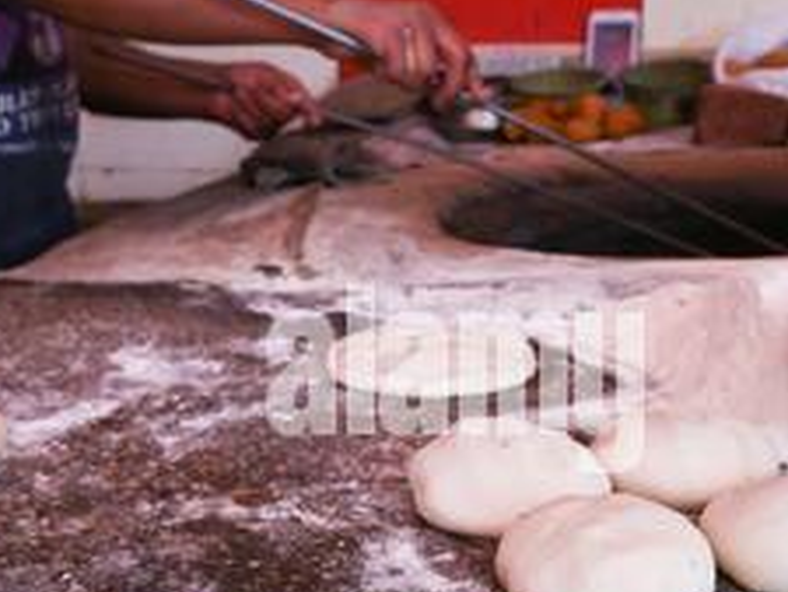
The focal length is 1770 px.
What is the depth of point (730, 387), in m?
1.074
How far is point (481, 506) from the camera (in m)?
0.927
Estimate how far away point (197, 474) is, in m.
0.989
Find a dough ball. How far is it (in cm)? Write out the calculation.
Pixel: (607, 565)
Endpoints: (495, 558), (712, 572)
Apparent size = √((712 - 495)² + (572 - 558)²) = 217 px
Actual size ≈ 10.6 cm
Distance = focal length · actual size / apparent size = 1770 · 10.6 / 217 = 86.5 cm
